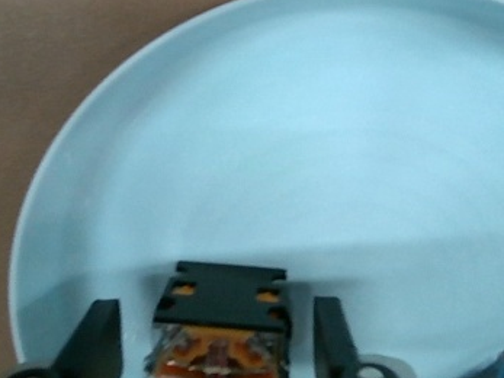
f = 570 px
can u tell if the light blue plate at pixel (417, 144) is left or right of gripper Right
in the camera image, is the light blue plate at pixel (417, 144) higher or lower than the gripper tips Higher
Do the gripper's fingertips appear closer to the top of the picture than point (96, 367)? Yes
